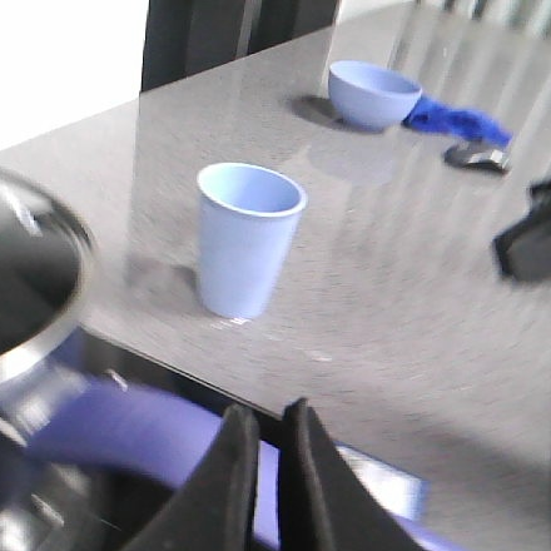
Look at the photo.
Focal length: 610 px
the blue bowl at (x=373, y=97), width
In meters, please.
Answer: 0.127 metres
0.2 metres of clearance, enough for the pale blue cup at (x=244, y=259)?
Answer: Yes
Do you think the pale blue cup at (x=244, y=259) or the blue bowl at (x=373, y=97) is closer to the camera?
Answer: The pale blue cup
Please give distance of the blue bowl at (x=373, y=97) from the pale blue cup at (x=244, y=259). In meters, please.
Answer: 0.511 metres
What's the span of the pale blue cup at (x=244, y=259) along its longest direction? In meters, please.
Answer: 0.123 metres
